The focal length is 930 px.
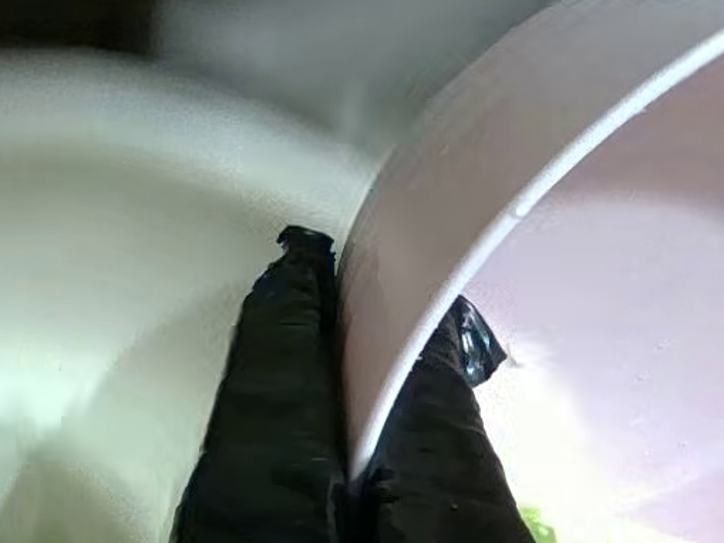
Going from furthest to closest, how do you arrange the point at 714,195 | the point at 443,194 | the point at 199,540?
the point at 714,195, the point at 443,194, the point at 199,540

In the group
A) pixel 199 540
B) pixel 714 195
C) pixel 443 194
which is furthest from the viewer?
pixel 714 195

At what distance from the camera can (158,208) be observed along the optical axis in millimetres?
235

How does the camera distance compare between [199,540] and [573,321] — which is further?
[573,321]

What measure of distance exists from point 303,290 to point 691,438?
9.4 centimetres

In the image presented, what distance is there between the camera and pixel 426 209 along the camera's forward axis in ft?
0.364

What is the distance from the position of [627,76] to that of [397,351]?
0.034 meters

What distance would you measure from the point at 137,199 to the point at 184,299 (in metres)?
0.036

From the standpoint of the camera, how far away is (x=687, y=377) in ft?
0.574

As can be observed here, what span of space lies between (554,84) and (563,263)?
6.2 centimetres

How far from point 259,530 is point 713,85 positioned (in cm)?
10.3

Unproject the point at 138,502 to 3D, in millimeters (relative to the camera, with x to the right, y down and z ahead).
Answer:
(-70, 72, 281)

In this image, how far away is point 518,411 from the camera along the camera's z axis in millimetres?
176

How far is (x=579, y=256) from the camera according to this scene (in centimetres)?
16.2

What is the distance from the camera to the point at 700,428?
0.594 ft

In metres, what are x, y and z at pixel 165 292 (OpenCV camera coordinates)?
(-0.054, 0.006, 0.253)

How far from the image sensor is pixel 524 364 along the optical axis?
17.1 centimetres

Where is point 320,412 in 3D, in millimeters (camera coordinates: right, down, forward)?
(-5, 15, 100)

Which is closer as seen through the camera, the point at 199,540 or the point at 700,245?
the point at 199,540

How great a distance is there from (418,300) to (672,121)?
71 mm

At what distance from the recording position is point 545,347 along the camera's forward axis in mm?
169

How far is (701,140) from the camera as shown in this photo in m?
0.155
